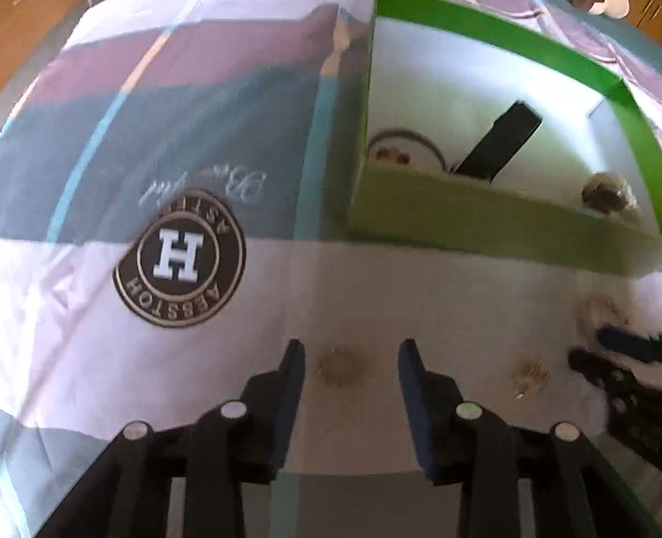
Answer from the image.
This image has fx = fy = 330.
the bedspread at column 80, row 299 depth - 16.9 cm.
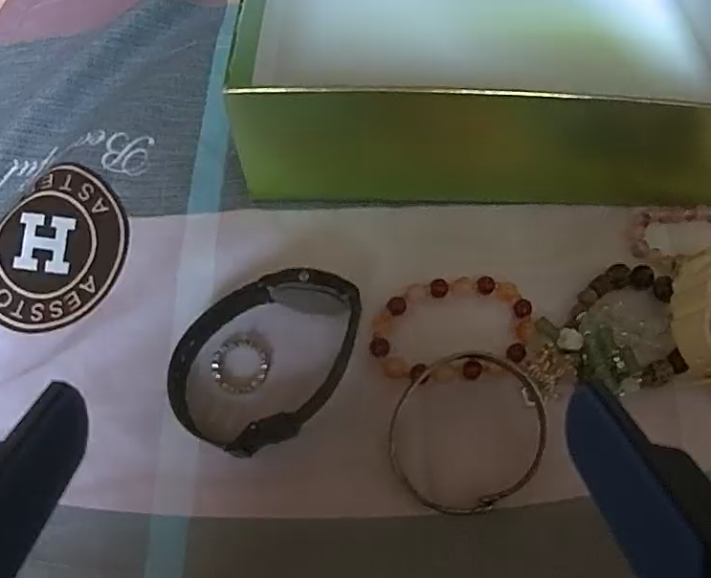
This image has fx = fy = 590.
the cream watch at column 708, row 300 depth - 20.2 cm.
